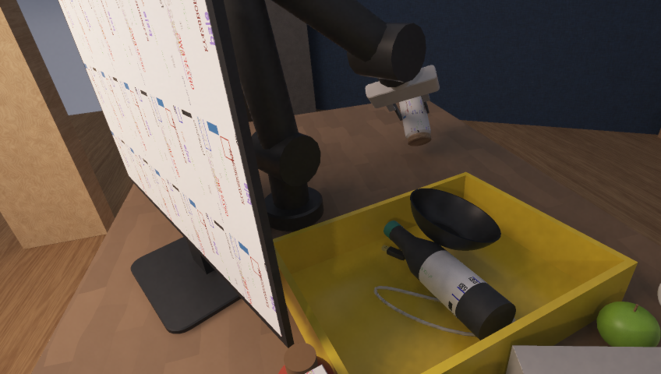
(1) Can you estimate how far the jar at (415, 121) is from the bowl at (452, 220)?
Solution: 36.3 centimeters
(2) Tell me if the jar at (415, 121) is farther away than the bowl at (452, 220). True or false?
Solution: true
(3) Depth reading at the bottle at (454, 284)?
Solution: 48.5 centimeters
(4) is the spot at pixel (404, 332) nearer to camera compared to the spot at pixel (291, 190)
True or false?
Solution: true
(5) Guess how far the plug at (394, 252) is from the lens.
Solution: 62.4 centimeters
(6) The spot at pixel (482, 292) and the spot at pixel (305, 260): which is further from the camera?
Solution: the spot at pixel (305, 260)
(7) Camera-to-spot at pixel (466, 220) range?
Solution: 61.1 centimeters
